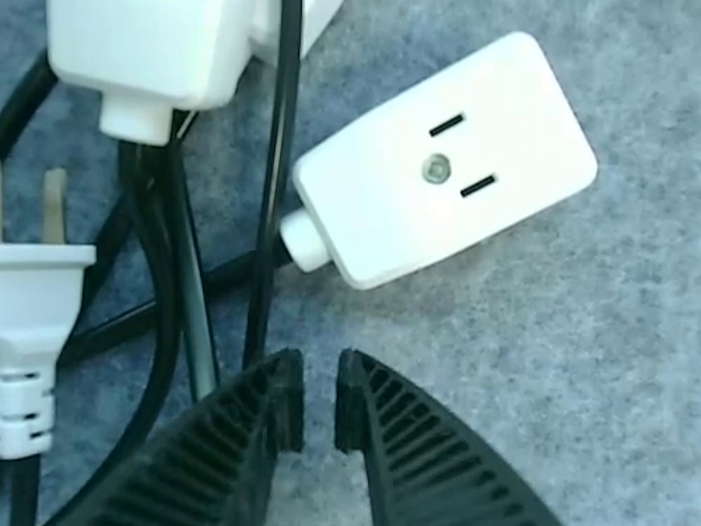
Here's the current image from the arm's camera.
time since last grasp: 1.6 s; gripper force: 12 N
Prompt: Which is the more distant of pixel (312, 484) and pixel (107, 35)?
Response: pixel (312, 484)

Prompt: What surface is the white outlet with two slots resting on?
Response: a grey-blue surface

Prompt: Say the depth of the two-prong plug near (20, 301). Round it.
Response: 11 cm

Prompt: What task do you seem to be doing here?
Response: Possibly plugging the white two-prong plug into the white outlet.

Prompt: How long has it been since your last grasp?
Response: 1.6 s

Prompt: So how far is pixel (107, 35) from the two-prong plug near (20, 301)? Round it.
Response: 5 cm

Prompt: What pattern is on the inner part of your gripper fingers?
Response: parallel ridges

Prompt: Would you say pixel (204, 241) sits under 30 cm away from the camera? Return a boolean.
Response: true

